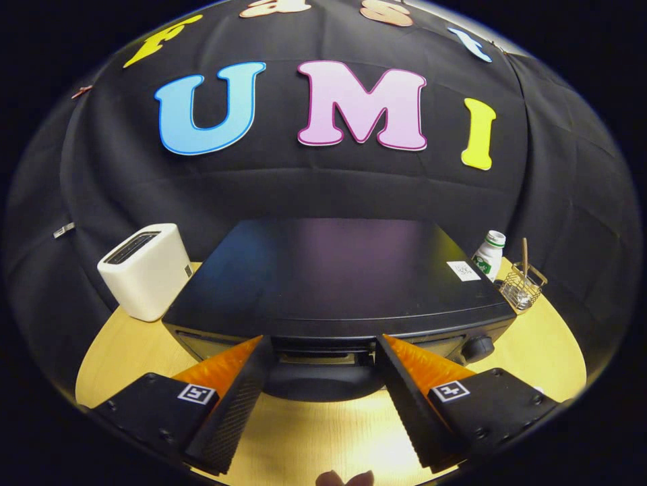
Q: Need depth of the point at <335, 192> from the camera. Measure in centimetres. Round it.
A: Approximately 58 centimetres
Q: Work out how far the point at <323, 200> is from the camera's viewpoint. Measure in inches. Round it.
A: Approximately 23 inches
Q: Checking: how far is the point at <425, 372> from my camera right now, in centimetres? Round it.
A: Approximately 9 centimetres
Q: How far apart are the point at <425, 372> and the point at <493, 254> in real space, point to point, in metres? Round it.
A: Approximately 0.34 metres
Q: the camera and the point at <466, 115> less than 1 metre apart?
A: Yes
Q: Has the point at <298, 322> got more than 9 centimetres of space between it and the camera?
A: Yes
